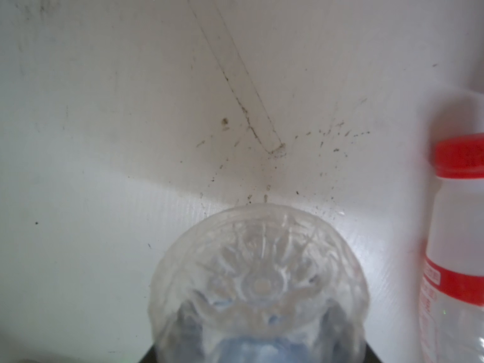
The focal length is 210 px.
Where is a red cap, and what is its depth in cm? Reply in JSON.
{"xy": [480, 156], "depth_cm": 9.4}
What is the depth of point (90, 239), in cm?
15.2
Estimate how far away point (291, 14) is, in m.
0.104
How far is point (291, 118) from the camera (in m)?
0.119
